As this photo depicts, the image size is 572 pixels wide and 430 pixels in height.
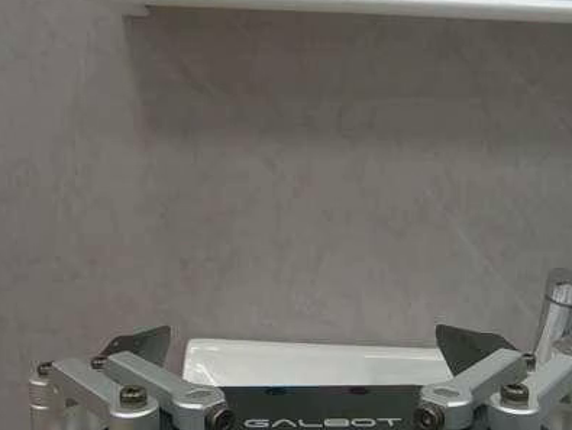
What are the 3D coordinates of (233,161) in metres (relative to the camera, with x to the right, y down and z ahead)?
(-0.057, -0.059, 0.624)

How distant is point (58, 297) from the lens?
664 millimetres

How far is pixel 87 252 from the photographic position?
0.65m

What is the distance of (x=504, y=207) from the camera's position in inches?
24.99

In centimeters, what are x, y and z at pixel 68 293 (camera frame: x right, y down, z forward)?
(-25.6, 9.2, 66.2)

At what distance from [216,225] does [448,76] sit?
0.982 ft

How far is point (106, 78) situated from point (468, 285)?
0.47m

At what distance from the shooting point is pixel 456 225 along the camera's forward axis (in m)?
0.64

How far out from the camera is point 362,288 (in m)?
0.66

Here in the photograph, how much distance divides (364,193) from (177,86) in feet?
0.77

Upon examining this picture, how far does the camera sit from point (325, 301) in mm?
660

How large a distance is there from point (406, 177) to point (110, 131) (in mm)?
329

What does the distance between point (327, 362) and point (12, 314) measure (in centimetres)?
37.8

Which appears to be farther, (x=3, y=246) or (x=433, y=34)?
(x=3, y=246)

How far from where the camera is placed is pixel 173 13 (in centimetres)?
59.0

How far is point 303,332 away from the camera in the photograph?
2.196ft

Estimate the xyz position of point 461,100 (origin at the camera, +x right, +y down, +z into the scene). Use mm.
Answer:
(187, -123, 608)

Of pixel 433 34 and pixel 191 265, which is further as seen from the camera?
pixel 191 265

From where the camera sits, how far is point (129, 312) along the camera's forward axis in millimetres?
667

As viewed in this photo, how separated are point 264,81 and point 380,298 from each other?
279 millimetres
